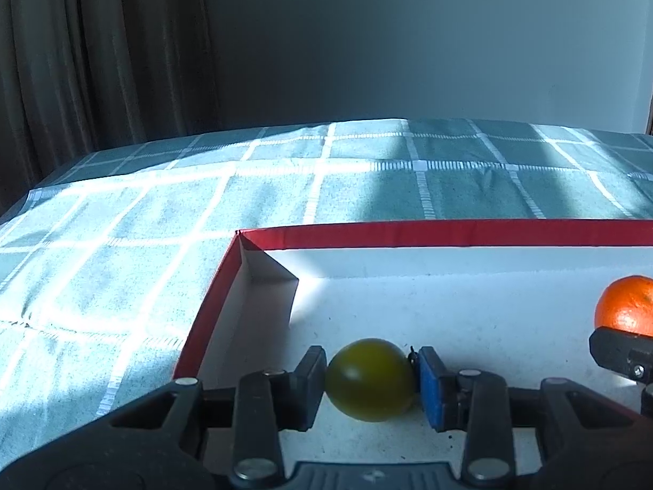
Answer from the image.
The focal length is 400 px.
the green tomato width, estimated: 3.2 centimetres
